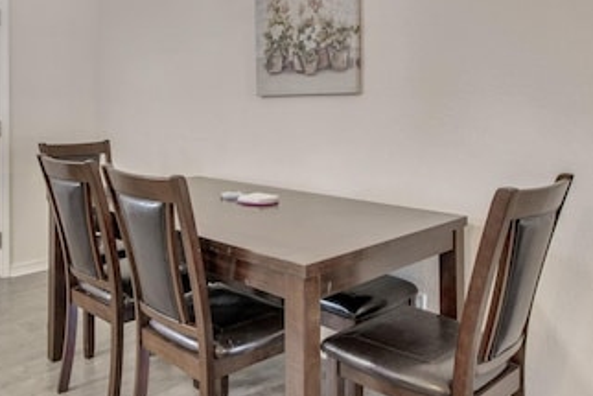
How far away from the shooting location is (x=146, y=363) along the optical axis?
1.78 meters

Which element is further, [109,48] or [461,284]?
[109,48]

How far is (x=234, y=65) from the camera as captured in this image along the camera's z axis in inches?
109

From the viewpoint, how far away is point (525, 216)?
135 centimetres

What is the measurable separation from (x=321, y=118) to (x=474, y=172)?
707 mm

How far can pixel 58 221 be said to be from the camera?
6.66 feet

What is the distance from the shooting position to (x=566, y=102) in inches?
71.9

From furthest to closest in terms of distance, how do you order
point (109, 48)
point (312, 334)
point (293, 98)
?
point (109, 48) → point (293, 98) → point (312, 334)

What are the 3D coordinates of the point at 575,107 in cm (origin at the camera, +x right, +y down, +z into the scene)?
(86, -30, 181)

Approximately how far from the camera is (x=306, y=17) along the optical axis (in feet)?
7.92

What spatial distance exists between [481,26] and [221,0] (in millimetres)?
1402

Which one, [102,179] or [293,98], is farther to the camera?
[293,98]

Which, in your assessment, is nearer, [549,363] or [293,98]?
[549,363]

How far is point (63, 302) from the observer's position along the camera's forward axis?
2.42m

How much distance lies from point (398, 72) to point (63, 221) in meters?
1.43

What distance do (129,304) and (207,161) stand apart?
3.90 ft

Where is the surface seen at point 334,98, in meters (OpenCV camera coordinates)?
(0.16, -0.45, 2.40)

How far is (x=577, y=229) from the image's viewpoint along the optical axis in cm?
187

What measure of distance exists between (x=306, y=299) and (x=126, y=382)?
128cm

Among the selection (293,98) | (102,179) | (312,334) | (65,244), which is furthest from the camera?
(293,98)

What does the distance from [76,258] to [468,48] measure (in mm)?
1648

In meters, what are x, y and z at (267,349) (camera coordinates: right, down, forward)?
(-0.10, 0.44, 1.69)

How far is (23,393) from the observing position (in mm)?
2135
